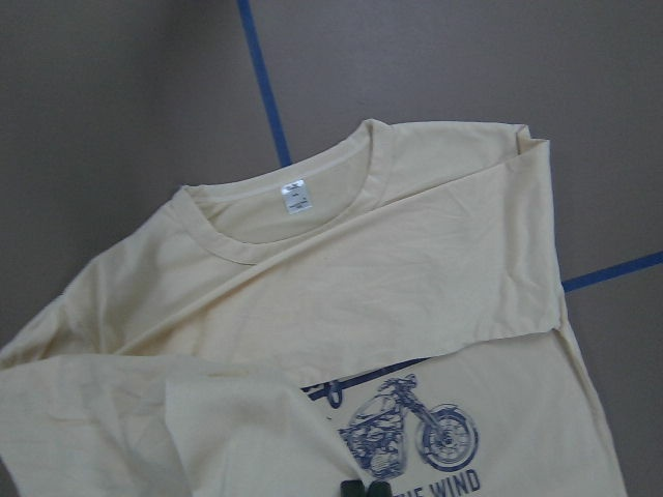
In this image, the depth of the spot at pixel (34, 455) is roughly 297mm.
The spot at pixel (643, 244) is at a depth of 432mm.
The camera depth at the spot at pixel (246, 353) is 405mm.
The camera is separated from the spot at pixel (472, 339) by 415mm.
The z-distance from the camera to the spot at pixel (499, 258) is 425mm.
The straight-line distance between the spot at pixel (643, 244) and the spot at pixel (34, 455) is 502mm.
The camera sees the spot at pixel (569, 421) at a depth of 412mm.
The camera sees the spot at pixel (166, 33) at a depth of 429mm.
